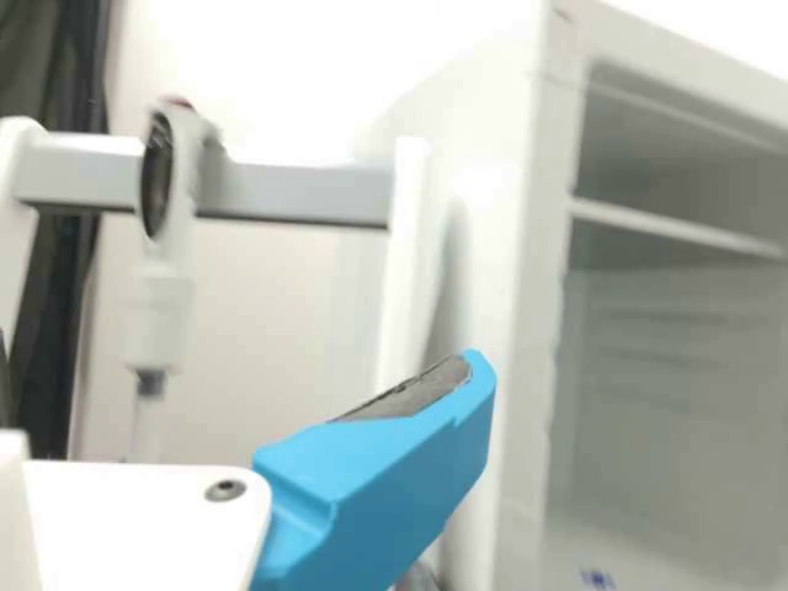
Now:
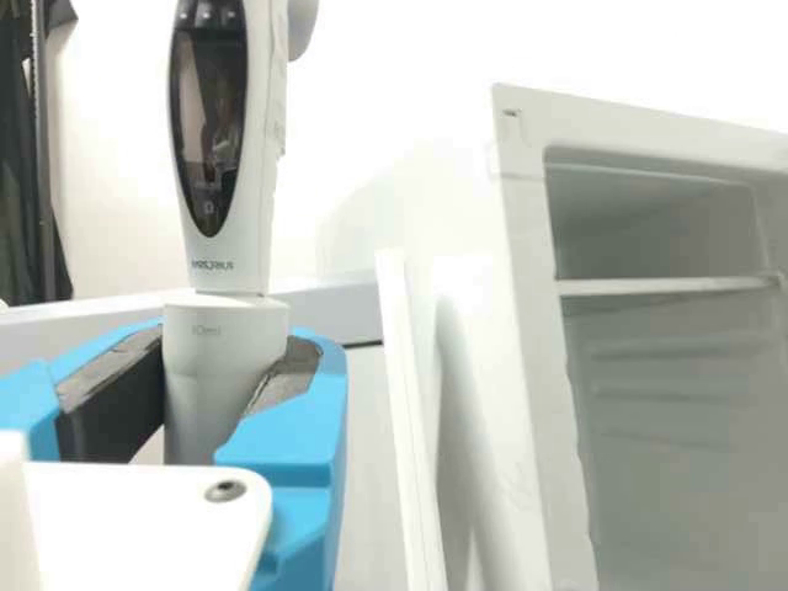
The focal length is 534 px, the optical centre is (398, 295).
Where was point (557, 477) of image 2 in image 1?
[529, 376]
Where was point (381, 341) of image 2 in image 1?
[385, 225]
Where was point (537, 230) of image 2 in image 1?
[563, 139]
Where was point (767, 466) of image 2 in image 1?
[746, 439]
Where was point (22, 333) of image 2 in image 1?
[57, 155]
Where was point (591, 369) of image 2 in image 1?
[595, 327]
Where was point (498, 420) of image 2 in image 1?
[485, 318]
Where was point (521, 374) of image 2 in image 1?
[516, 274]
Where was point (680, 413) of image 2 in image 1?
[672, 378]
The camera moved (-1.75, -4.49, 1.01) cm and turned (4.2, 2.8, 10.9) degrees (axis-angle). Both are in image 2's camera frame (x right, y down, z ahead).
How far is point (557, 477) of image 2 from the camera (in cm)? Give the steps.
Same point in image 1: (529, 376)
Lens distortion: small
With the camera's turn undone = (529, 376) rotated by (-4.2, -2.8, -10.9) degrees = (520, 391)
Disparity in y = 391 - 477 = -86 px
Pixels from centre = 391 - 295 = 96 px
Depth = (focal length * move down - pixels from centre * move ahead) / disparity = (534 * (-4.49) - 96 * 1.01) / (-86) = (-2397.66 - 96.96) / (-86) = -2494.62 / (-86) = 29.0 cm
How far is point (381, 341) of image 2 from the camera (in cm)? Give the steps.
Same point in image 1: (385, 225)
Lens distortion: small
With the camera's turn undone = (385, 225) rotated by (-4.2, -2.8, -10.9) degrees = (350, 270)
Disparity in y = 270 - 341 = -71 px
Pixels from centre = 270 - 295 = -25 px
Depth = (focal length * move down - pixels from centre * move ahead) / disparity = (534 * (-4.49) - (-25) * 1.01) / (-71) = (-2397.66 - (-25.25)) / (-71) = -2372.41 / (-71) = 33.4 cm
